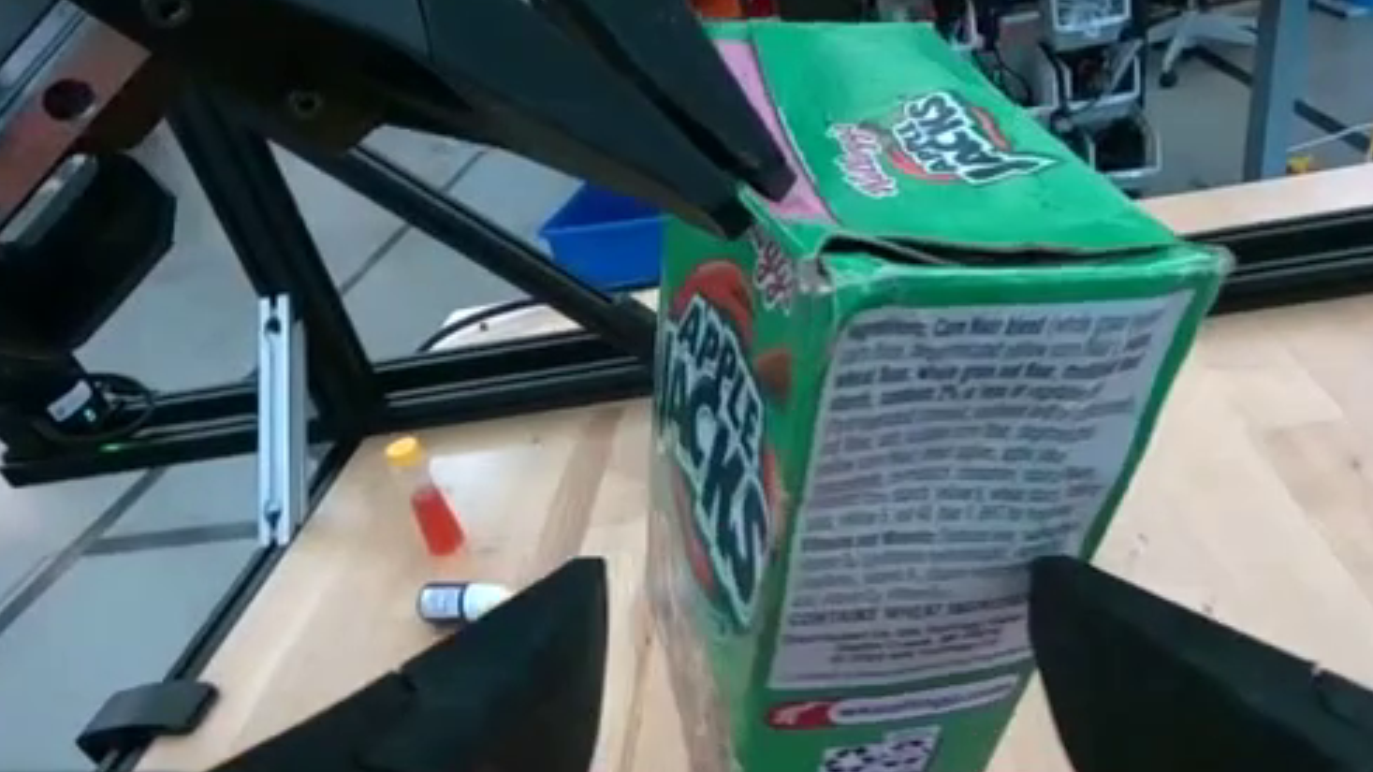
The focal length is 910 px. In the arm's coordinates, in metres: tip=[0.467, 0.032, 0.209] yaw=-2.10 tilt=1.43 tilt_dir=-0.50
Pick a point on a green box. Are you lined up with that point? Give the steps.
Green box: at (908, 402)
Going straight down, the gripper lands at: (818, 590)
Gap right in the image ≈ 0.013 m
Gap up in the image ≈ -0.008 m (as if seen from straight overhead; perspective puts the point's pixel above the landing spot)
Image right, in the arm's axes = (cos(yaw), sin(yaw)) = (cos(-2.10), sin(-2.10)) = (-0.505, -0.863)
Image up, in the arm's axes = (-sin(yaw), cos(yaw)) = (0.863, -0.505)
Move = gap right × image right + gap up × image up = 0.013 × (-0.505, -0.863) + (-0.008) × (0.863, -0.505) = (-0.013, -0.007) m
Goal = tip + move = (0.467, 0.032) + (-0.013, -0.007) = (0.454, 0.025) m
Distance to move = √((-0.013)² + (-0.007)²) = 0.015 m
Lined up (within 0.02 m)? 0.015 < 0.02, so yes
